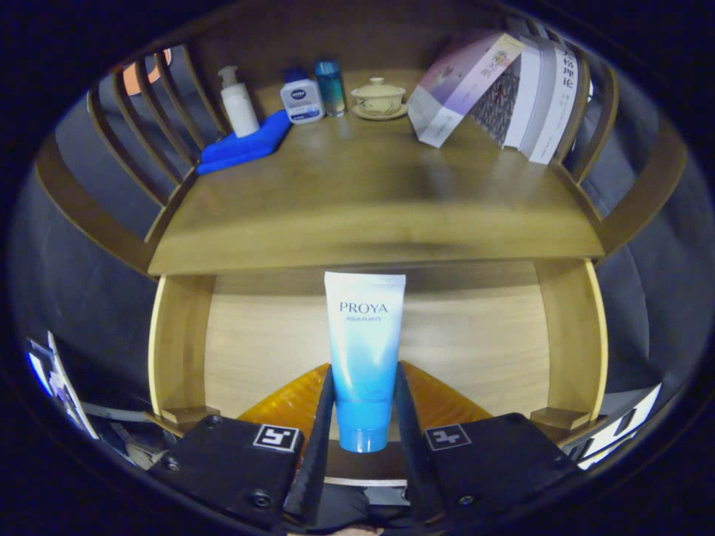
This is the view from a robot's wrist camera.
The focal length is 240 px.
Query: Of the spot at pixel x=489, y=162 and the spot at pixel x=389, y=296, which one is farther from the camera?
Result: The spot at pixel x=489, y=162.
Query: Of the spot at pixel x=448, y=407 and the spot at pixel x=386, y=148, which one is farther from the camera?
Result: The spot at pixel x=386, y=148.
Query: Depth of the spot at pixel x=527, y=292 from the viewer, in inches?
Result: 9.6 in.
